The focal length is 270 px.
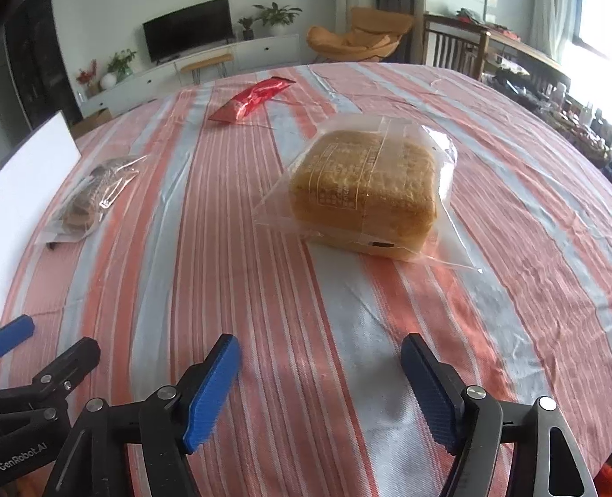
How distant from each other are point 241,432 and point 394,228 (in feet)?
0.38

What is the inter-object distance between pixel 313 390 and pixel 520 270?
148 millimetres

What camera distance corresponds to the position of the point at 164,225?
181 millimetres

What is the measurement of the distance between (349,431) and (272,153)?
218 mm

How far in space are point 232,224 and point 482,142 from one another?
27.7cm

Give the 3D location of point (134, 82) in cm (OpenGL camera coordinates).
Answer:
(-169.8, 166.9, -189.1)

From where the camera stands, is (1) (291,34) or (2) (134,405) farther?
(1) (291,34)

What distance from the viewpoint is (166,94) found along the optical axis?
2.09 metres

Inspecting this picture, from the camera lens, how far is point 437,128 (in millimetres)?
258

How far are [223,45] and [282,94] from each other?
2455mm

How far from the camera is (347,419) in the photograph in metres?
0.10

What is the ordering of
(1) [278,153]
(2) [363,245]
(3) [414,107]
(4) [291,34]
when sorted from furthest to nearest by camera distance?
(4) [291,34]
(3) [414,107]
(1) [278,153]
(2) [363,245]

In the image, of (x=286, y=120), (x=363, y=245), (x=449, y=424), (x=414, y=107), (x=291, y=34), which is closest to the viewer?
(x=449, y=424)

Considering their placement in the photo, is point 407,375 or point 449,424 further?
point 407,375

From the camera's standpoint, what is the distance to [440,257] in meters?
0.14

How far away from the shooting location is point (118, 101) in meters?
1.96

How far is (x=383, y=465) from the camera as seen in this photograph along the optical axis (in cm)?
8.0

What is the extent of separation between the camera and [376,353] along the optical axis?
11.4 cm

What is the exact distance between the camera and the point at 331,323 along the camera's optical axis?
0.412 ft

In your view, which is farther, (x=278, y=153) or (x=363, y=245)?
(x=278, y=153)

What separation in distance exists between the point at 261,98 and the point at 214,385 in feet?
1.08

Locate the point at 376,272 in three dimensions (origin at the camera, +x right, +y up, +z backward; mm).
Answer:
(38, -13, -142)

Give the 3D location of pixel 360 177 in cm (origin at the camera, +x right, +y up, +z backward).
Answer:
(2.5, 3.3, -12.2)
